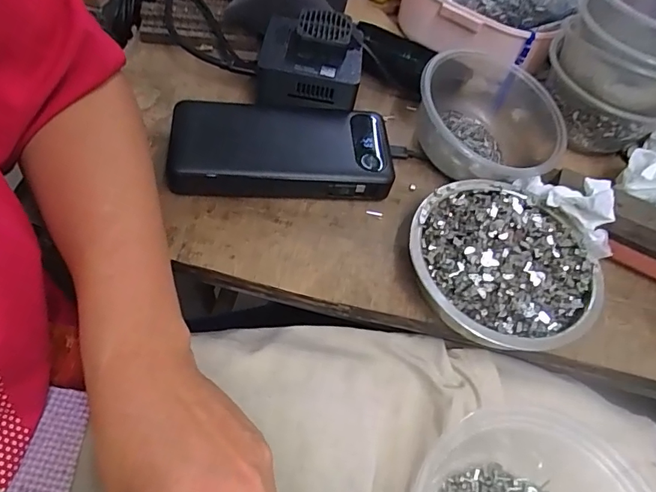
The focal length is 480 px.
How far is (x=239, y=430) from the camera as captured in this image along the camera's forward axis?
21.9 cm

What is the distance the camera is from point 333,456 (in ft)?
0.913

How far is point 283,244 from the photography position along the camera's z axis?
321mm

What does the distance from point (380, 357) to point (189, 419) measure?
150 millimetres

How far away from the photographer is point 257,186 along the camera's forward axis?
33.1 centimetres

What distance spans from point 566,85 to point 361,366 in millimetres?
274

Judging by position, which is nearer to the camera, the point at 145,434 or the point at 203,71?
the point at 145,434

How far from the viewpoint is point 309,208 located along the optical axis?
34.2 centimetres

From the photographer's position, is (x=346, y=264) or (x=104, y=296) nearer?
(x=104, y=296)

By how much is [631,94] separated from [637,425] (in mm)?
236

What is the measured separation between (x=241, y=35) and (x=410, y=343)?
30.2 cm

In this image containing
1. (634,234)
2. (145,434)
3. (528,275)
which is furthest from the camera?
(634,234)

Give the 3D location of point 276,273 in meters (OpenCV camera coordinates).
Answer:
(-0.034, 0.017, 0.308)

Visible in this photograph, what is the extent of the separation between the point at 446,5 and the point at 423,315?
276 mm

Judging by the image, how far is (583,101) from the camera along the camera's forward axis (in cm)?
38.0

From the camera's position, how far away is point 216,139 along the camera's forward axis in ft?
1.081

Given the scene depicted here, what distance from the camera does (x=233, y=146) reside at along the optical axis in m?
0.329

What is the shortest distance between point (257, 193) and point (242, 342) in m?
0.103

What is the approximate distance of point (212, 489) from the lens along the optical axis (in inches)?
7.51

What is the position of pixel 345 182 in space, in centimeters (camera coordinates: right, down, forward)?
(1.2, -4.4, 33.7)

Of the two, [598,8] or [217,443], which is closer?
[217,443]

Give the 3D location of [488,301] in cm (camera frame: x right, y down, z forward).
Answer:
(9.9, 3.5, 30.4)

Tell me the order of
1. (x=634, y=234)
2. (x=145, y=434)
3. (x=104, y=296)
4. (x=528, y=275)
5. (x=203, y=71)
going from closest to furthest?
(x=145, y=434) → (x=104, y=296) → (x=528, y=275) → (x=634, y=234) → (x=203, y=71)
